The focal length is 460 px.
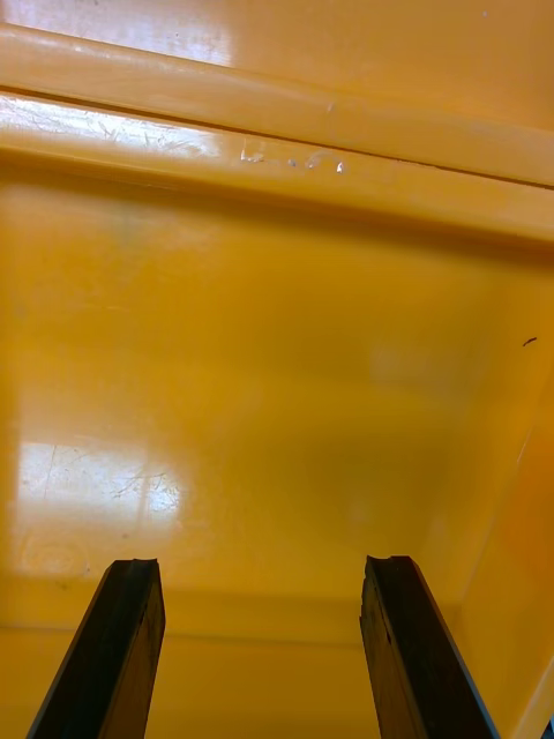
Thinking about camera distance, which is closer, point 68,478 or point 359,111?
point 359,111

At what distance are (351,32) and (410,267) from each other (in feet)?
0.327

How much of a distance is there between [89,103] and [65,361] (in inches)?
5.01

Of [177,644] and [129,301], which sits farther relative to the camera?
[177,644]

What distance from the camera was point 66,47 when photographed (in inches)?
4.88

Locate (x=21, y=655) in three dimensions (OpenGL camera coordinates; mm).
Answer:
(-149, -181, -273)

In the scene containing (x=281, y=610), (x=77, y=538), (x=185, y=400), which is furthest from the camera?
(x=281, y=610)

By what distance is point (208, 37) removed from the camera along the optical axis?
0.177m

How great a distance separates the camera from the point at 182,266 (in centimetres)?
20.7

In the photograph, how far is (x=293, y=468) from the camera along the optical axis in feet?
0.813

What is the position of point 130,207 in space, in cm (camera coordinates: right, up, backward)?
(-5.9, 6.6, -19.7)

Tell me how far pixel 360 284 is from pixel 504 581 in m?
0.191

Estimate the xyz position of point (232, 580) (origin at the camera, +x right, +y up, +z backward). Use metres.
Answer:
(-0.020, -0.134, -0.273)

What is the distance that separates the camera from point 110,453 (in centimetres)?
23.9

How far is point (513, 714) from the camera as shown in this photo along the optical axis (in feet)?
0.782

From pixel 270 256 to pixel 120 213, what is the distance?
2.71 inches

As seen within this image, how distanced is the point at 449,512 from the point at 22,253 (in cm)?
26.4

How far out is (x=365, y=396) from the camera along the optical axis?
235 mm

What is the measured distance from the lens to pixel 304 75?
18.3 centimetres

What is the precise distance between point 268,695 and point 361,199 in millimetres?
291

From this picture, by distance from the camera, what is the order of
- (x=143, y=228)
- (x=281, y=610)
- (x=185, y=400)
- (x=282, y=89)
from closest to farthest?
(x=282, y=89), (x=143, y=228), (x=185, y=400), (x=281, y=610)

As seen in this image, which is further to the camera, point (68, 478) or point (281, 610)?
point (281, 610)

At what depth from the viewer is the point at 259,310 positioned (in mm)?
216
